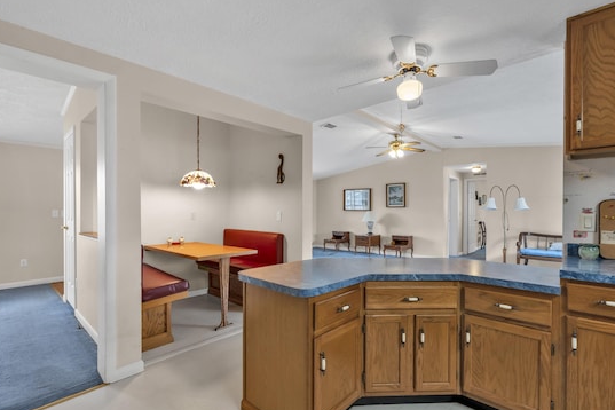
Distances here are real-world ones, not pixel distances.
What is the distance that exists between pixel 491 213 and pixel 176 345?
22.2ft

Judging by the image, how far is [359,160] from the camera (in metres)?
8.50

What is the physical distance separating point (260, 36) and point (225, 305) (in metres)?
2.60

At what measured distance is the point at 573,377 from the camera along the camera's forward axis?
157 centimetres

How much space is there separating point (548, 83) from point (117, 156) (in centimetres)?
409

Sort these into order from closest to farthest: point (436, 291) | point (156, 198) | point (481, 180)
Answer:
point (436, 291)
point (156, 198)
point (481, 180)

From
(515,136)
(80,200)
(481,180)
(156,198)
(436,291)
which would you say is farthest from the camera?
(481,180)

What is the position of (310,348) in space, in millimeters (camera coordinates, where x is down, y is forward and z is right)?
(732, 1603, 20)

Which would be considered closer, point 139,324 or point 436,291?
point 436,291

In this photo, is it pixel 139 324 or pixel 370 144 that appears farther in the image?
pixel 370 144

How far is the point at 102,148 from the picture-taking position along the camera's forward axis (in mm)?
2360

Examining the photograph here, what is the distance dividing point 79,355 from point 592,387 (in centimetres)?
358

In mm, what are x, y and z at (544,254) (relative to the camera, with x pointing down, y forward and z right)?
(895, 5596, 4242)

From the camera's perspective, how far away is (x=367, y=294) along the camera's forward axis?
194cm

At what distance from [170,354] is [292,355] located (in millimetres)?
1630

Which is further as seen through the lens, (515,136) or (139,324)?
(515,136)

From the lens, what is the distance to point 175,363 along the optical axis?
2.60 m

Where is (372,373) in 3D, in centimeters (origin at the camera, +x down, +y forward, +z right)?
(105, 194, 41)

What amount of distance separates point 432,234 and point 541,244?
88.6 inches

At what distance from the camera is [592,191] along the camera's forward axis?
202 cm

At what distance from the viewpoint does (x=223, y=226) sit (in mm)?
5081

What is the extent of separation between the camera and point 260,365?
185 cm

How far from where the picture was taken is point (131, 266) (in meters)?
2.38
